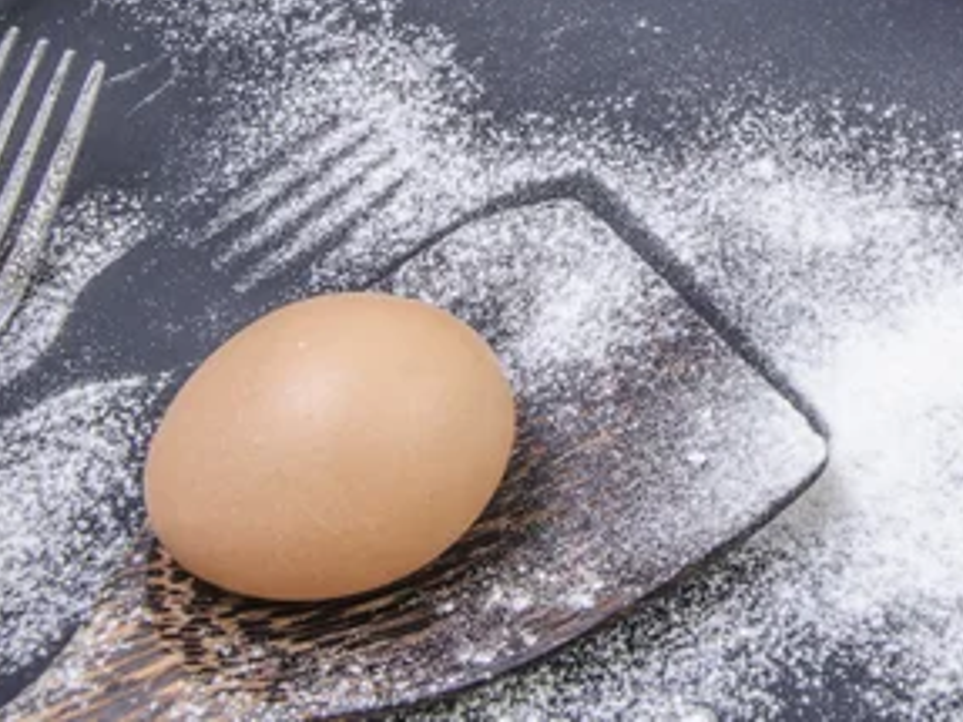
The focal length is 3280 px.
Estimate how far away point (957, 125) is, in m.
0.557
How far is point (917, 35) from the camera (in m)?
0.569
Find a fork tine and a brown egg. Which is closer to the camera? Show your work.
Fork tine: at (11, 189), depth ≈ 53.7 cm
Brown egg: at (330, 448), depth ≈ 46.9 cm
Depths: 46.9 < 53.7
Answer: brown egg
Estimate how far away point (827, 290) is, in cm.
53.7
